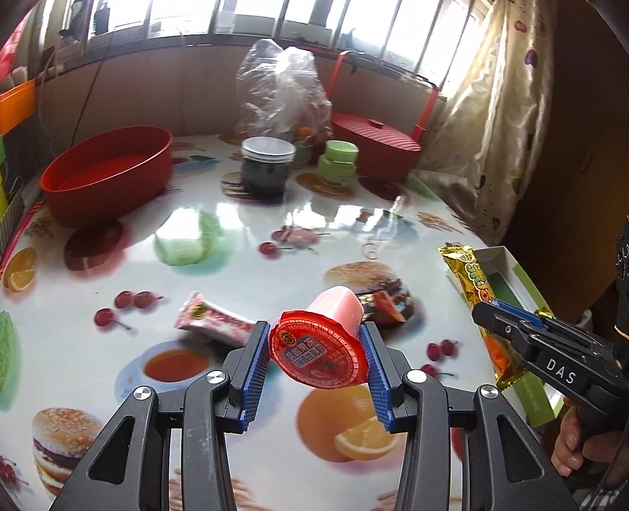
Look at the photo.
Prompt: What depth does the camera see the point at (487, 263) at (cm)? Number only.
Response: 33.6

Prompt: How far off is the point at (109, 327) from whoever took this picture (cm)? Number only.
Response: 15.0

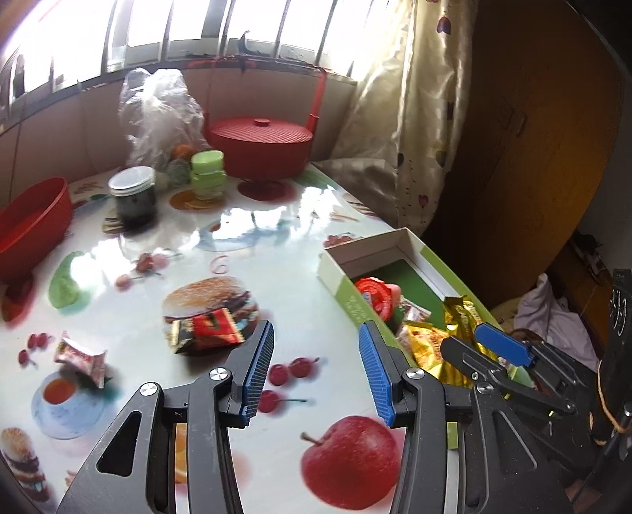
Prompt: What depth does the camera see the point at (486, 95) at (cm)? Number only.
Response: 51.5

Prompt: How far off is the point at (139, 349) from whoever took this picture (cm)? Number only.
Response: 16.4

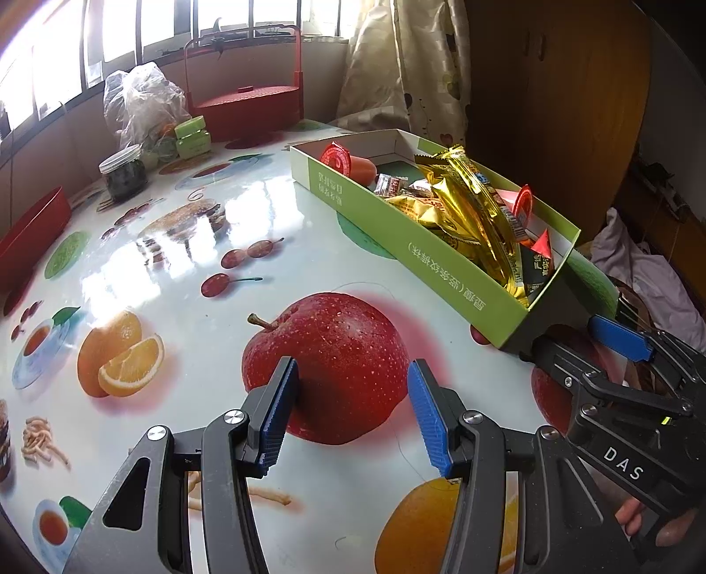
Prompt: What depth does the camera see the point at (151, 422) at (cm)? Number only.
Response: 10.0

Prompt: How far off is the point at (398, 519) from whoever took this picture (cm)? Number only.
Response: 8.3

